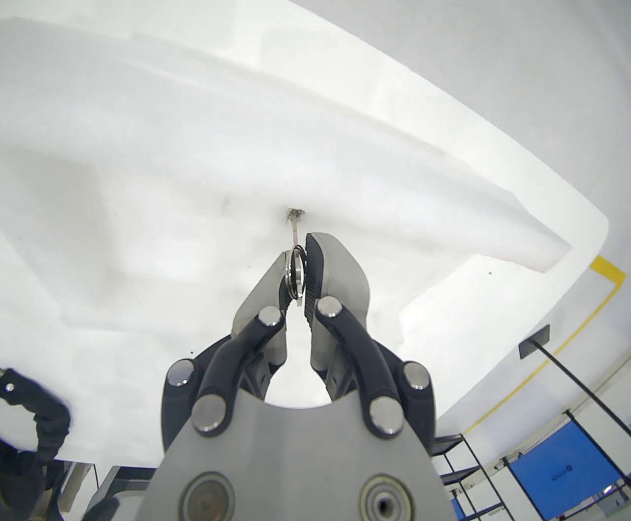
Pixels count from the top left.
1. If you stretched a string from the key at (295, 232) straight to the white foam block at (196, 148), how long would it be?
The 3D distance between the key at (295, 232) and the white foam block at (196, 148) comes to 0.081 metres.
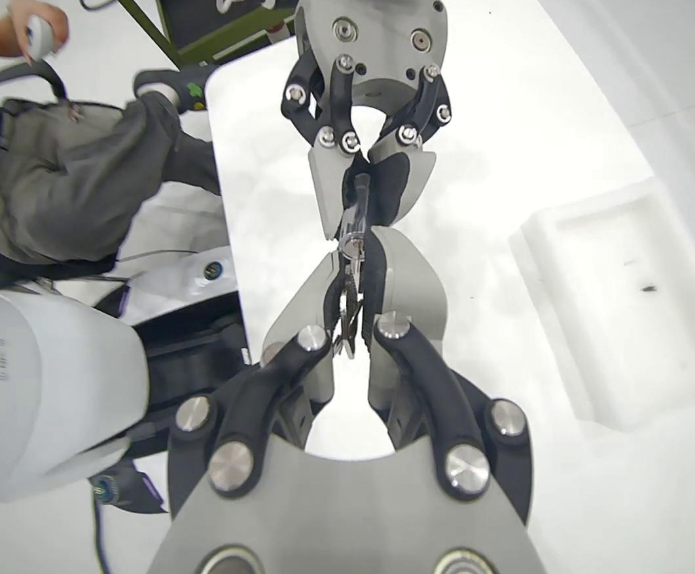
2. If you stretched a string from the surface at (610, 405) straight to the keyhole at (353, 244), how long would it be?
The 3D distance between the surface at (610, 405) and the keyhole at (353, 244) comes to 0.358 metres.
